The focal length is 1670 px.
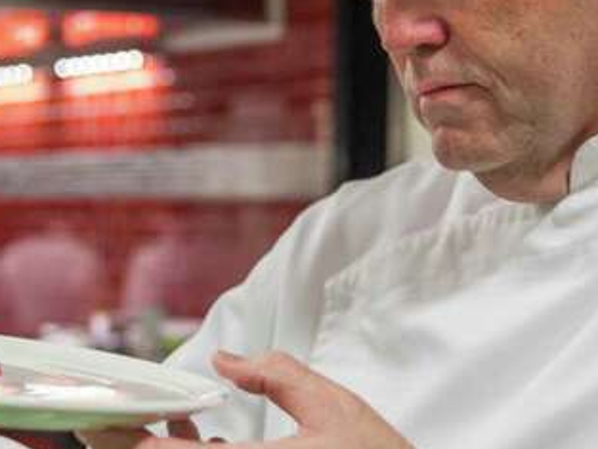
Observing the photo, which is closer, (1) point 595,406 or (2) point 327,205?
(1) point 595,406

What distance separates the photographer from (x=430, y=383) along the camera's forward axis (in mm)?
1371

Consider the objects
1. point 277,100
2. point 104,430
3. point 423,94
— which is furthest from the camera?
point 277,100

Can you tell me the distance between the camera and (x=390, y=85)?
436 cm

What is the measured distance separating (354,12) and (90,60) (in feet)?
5.13

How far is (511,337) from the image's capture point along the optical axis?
135 centimetres

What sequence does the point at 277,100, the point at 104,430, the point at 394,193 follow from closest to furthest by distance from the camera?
the point at 104,430
the point at 394,193
the point at 277,100

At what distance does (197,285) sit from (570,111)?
407cm

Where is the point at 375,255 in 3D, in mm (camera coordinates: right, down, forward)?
(66, 27, 1482)

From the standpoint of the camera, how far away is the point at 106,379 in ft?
3.62

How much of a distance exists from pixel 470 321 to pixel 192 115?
4.18m

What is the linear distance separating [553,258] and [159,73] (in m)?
4.41

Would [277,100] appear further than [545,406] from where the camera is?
Yes

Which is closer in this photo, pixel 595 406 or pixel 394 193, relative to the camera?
pixel 595 406

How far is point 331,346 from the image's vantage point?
147 cm

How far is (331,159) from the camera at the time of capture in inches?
185

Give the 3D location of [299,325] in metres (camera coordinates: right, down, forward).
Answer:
(0.00, 0.09, 1.52)

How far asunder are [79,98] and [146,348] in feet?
5.40

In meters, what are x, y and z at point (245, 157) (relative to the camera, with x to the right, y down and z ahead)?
(-0.17, -0.21, 5.20)

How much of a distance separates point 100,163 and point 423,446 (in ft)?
15.5

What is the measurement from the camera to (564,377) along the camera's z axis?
129 centimetres

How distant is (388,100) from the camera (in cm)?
443

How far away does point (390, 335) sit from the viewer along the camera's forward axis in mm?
1429
